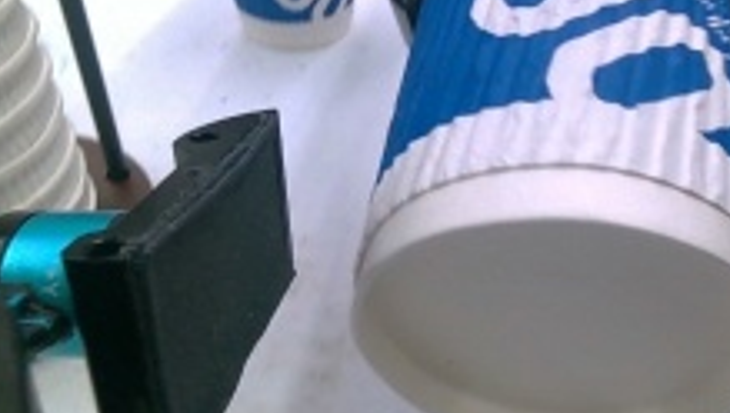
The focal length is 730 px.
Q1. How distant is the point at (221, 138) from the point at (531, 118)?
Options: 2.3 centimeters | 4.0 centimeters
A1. 4.0 centimeters

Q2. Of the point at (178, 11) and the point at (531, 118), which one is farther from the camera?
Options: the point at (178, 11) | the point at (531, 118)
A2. the point at (178, 11)

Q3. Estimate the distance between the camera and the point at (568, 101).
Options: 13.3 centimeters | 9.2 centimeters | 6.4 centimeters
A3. 9.2 centimeters

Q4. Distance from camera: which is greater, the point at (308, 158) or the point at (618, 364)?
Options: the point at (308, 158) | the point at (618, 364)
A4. the point at (308, 158)

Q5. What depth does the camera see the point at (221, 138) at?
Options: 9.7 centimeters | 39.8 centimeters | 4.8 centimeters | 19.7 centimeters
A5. 9.7 centimeters

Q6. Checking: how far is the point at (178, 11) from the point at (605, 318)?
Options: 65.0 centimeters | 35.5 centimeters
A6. 35.5 centimeters

